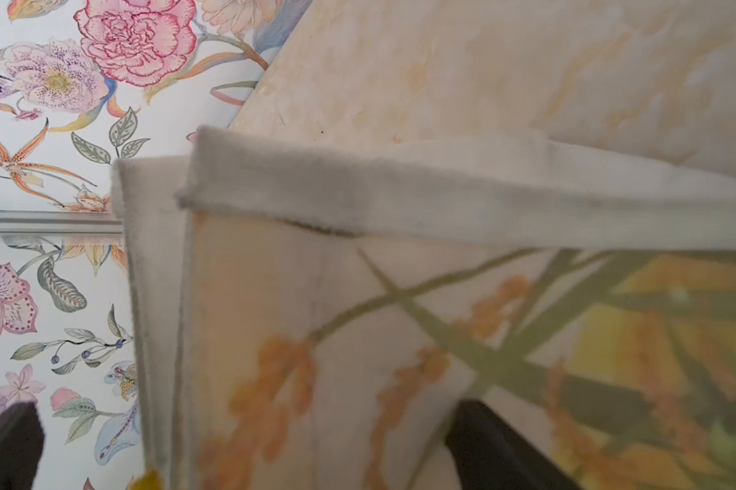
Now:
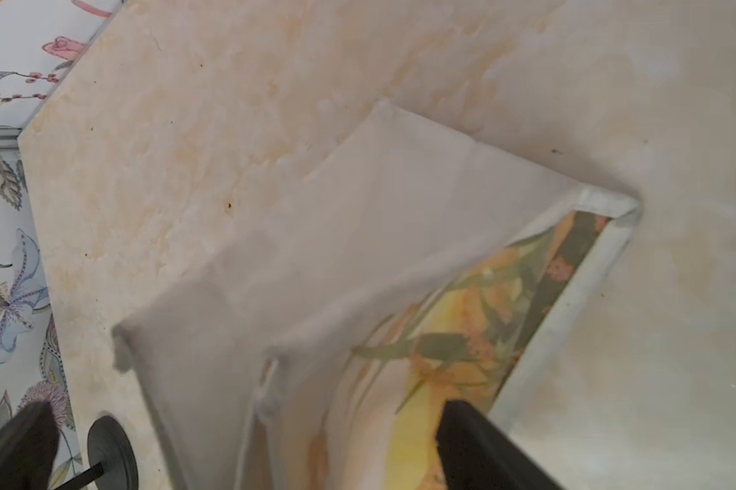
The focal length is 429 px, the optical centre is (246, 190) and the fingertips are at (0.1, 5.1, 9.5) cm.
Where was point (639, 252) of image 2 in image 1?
out of view
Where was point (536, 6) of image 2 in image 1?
out of view
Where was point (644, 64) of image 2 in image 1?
out of view
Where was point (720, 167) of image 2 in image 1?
out of view
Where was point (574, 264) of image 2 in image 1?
out of view
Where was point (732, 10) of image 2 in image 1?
out of view
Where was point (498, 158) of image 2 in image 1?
[715, 182]
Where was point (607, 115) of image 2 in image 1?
out of view
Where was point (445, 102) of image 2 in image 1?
[628, 125]
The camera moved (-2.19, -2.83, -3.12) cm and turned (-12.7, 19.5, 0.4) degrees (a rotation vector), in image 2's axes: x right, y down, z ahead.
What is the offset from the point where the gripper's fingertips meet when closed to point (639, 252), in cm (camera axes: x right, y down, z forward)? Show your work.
Same point in image 1: out of view, so can't triangulate
Depth by eye ≈ 21.7 cm
Right of the camera = (x − centre x) × depth ÷ focal length = (639 − 246) × 21.7 ÷ 429 = 19.9 cm
Down from the camera = (y − centre y) × depth ÷ focal length = (252 − 190) × 21.7 ÷ 429 = 3.1 cm
Offset = (right, down, depth) − fingertips = (19.9, 3.1, 21.7) − (0.1, 5.1, 9.5) = (19.8, -2.0, 12.2) cm
Between the fingers? no
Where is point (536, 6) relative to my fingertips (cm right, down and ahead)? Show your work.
Same point in image 1: out of view, so can't triangulate
Depth by eye ≈ 23.7 cm
Right of the camera ≈ 16.1 cm
Down from the camera ≈ -9.4 cm
Offset = (right, down, depth) − fingertips = (16.1, -9.4, 23.7) − (0.1, 5.1, 9.5) = (16.0, -14.5, 14.2) cm
Between the fingers? no
